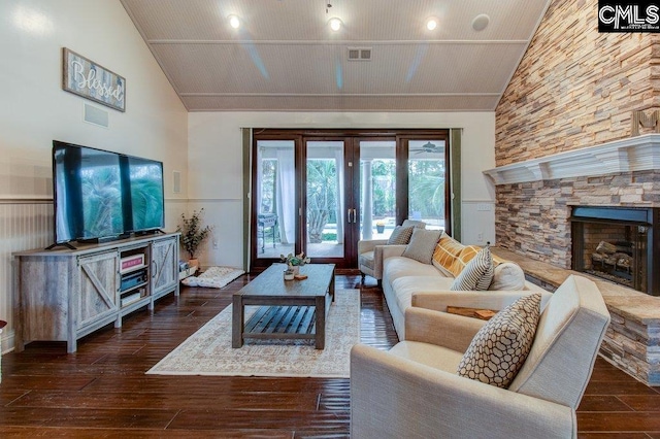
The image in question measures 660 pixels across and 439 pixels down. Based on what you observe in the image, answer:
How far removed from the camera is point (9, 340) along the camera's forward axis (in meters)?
2.78

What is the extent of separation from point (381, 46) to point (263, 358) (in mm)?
4218

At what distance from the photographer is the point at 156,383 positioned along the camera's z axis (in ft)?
7.58

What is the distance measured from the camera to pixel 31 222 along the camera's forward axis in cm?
299

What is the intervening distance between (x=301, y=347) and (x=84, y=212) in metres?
2.23

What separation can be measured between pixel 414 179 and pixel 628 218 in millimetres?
3338

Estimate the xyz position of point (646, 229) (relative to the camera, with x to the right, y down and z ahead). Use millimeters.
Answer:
(2567, 80, 2850)

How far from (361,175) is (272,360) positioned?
13.2ft

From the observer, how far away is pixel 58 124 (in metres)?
3.26

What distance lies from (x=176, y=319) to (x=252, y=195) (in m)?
2.88

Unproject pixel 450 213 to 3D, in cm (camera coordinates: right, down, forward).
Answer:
(204, -10, 596)

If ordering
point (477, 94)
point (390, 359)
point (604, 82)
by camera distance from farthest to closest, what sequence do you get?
point (477, 94) > point (604, 82) > point (390, 359)

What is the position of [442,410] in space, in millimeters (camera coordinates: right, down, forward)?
(373, 631, 1158)

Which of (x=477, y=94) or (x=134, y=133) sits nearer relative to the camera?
(x=134, y=133)

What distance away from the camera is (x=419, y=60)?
5020 millimetres

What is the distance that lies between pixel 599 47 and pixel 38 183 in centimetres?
526

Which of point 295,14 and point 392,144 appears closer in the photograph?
point 295,14

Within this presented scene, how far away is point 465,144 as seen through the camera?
5922 mm

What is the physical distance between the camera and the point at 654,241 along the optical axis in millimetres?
2791

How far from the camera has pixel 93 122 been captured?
12.2 feet

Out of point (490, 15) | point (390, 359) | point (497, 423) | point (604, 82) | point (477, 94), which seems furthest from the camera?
point (477, 94)

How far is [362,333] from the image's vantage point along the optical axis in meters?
3.17

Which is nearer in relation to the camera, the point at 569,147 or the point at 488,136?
the point at 569,147
